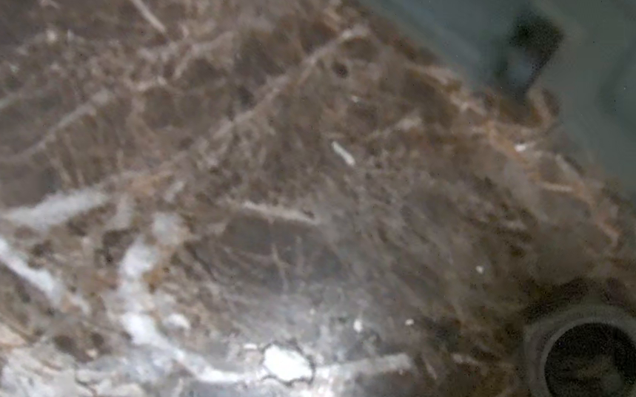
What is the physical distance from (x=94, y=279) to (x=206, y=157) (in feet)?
0.105

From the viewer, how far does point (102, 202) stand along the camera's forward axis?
103 millimetres

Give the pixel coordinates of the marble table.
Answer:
(32, 140)

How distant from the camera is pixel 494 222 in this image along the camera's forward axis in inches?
3.21

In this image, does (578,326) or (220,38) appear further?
(220,38)

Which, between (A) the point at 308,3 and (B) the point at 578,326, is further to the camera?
(A) the point at 308,3

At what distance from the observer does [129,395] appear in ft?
0.347

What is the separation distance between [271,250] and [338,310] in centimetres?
1.6

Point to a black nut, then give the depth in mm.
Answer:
[588, 367], 73 mm

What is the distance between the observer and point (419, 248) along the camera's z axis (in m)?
0.086

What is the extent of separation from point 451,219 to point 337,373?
35 millimetres

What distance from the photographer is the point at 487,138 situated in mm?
81

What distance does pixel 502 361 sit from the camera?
0.271 feet

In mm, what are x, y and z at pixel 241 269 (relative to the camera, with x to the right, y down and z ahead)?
(-13, 13, 96)

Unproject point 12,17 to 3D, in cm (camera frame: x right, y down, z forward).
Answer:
(-5.0, -2.8, 10.5)

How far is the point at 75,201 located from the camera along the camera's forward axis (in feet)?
0.345

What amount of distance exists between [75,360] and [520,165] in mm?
92

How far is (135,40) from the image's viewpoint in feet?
0.324
